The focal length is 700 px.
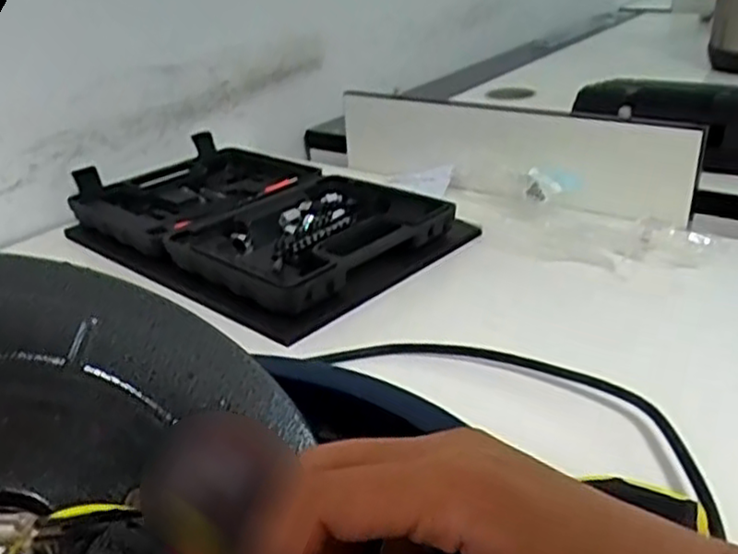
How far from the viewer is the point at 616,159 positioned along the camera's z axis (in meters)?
0.71

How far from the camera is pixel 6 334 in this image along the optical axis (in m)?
0.24

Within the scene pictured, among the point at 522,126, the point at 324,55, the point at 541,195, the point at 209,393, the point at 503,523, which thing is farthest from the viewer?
the point at 324,55

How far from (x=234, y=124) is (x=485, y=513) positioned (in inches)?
30.90

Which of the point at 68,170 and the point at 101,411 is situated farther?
the point at 68,170

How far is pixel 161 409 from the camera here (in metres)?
0.25

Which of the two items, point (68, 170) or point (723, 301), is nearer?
point (723, 301)

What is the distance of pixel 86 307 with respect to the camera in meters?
0.27

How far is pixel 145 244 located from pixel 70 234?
0.14 meters

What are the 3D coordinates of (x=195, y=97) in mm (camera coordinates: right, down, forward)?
(-211, -218, 851)

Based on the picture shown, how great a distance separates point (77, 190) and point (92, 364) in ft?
1.71

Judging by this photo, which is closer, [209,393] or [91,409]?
[91,409]

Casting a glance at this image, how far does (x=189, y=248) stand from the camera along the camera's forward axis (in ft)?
1.86

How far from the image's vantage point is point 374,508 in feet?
0.56

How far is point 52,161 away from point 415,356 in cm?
46.0

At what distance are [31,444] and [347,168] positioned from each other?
675 millimetres

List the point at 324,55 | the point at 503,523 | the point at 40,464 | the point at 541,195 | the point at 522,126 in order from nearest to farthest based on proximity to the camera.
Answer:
1. the point at 503,523
2. the point at 40,464
3. the point at 541,195
4. the point at 522,126
5. the point at 324,55

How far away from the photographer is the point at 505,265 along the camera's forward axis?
2.070 feet

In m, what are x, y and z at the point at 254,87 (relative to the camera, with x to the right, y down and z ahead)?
(-0.152, -0.252, 0.930)

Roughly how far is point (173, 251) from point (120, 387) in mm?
350

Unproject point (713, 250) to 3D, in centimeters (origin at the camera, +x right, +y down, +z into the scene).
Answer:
(27.7, -2.1, 56.3)

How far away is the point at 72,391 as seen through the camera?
0.24 meters

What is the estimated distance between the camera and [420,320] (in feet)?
2.30
